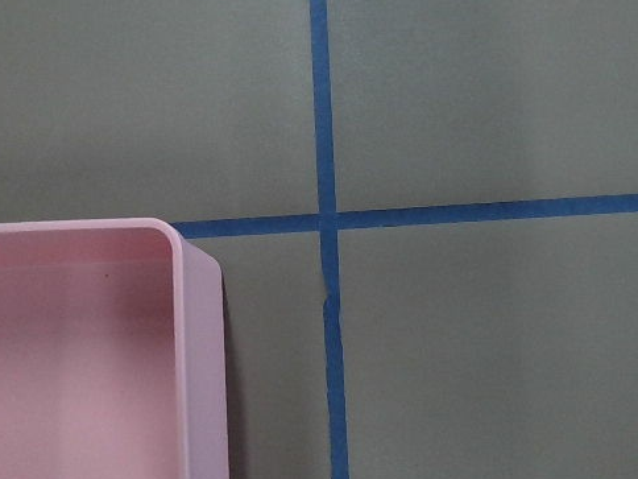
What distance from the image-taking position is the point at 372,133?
1.180 ft

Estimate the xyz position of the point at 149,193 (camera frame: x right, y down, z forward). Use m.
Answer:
(-0.102, -0.028, 0.368)

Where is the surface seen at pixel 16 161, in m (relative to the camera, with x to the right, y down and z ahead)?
(-0.185, -0.048, 0.376)

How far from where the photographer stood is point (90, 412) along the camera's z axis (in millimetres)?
355

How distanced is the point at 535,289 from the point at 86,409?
0.269 meters

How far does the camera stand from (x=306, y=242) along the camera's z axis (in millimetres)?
358

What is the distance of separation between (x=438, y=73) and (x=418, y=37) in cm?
2.4

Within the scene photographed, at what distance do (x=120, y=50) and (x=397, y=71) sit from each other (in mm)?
169

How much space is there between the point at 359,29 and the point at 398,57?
0.029m

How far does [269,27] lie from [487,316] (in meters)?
0.214

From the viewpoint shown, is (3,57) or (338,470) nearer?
(338,470)

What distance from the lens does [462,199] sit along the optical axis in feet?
1.156

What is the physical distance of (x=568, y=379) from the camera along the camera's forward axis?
0.340 m

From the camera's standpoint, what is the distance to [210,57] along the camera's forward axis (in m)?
0.371

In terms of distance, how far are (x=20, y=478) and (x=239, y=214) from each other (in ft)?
0.657

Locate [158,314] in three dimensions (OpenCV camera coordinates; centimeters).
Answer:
(-9.4, 4.4, 35.8)

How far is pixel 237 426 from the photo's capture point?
35.2 centimetres

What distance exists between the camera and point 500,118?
35.4 centimetres

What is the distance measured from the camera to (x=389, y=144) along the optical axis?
0.358 m

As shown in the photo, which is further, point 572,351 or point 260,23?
point 260,23

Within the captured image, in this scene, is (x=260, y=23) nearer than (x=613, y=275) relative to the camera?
No
